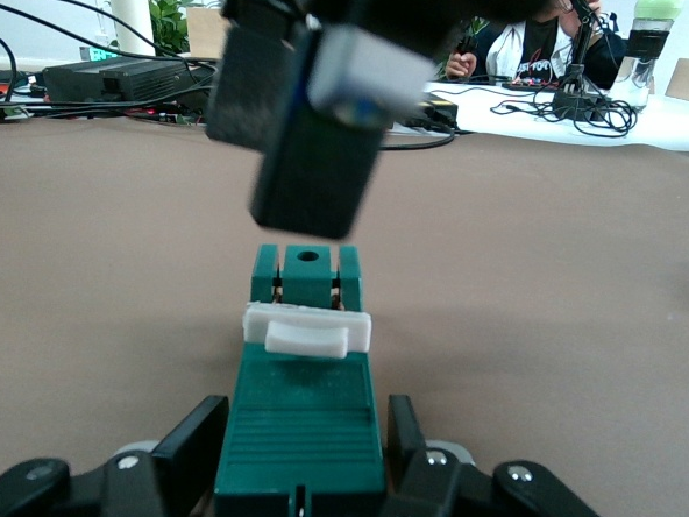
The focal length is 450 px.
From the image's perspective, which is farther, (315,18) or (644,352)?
(644,352)

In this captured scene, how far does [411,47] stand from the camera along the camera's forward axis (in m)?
0.096

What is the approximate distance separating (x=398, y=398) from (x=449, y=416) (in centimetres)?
3.1

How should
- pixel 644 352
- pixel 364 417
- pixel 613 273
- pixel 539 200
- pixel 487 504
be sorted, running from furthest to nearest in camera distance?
pixel 539 200, pixel 613 273, pixel 644 352, pixel 364 417, pixel 487 504

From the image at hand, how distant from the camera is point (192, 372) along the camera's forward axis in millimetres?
184

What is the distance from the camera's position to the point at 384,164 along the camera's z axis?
18.21 inches

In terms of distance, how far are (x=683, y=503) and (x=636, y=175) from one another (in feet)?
1.382

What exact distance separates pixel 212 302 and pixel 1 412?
0.313 feet

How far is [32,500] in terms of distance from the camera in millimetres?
95

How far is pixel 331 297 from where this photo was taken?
16.7cm

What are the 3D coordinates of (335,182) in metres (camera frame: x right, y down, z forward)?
(-0.002, -0.020, 0.117)

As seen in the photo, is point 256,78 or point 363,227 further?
point 363,227

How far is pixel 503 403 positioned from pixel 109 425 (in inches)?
5.79

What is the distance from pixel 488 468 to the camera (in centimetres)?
14.9

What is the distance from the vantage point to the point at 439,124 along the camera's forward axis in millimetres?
620

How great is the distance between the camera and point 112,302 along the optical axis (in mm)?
225

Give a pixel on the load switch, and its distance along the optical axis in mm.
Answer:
(302, 419), 126 mm

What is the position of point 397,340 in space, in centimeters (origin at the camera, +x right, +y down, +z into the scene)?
(2.4, 3.8, 20.9)
